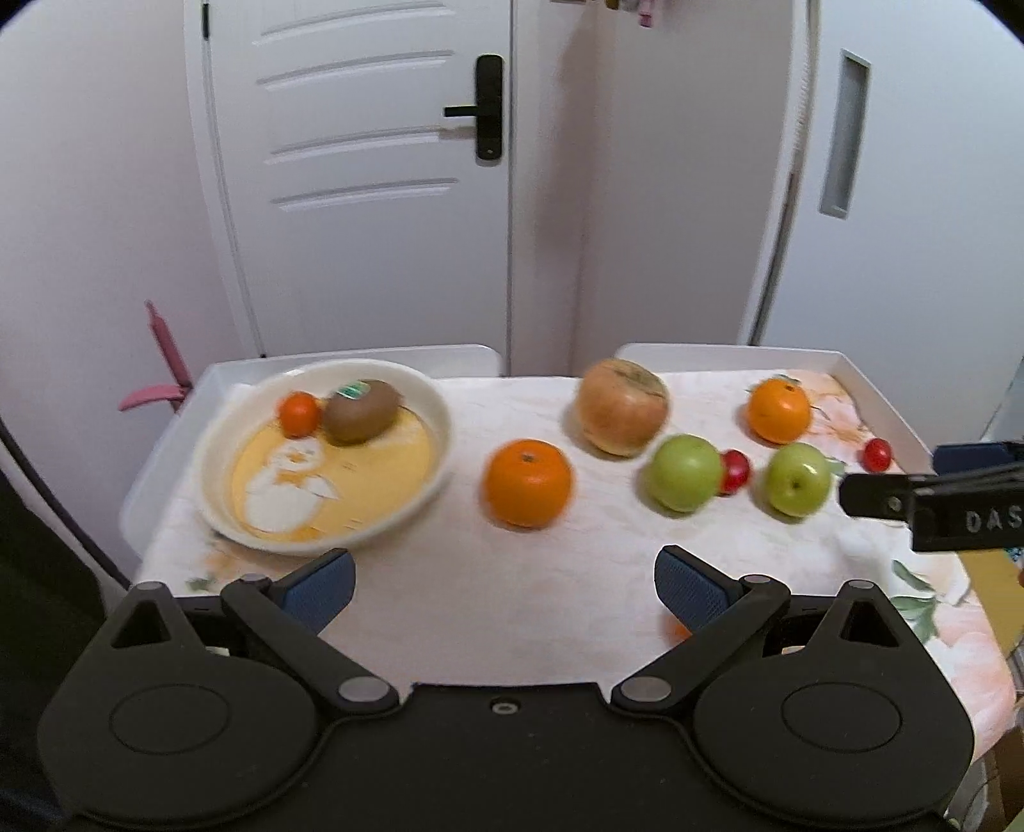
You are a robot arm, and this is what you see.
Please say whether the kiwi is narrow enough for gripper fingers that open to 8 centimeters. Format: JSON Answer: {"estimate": true}
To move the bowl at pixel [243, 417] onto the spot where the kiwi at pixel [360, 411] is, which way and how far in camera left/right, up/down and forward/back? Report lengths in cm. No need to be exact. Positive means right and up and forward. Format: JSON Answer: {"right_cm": 11, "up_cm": 0, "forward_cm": -1}
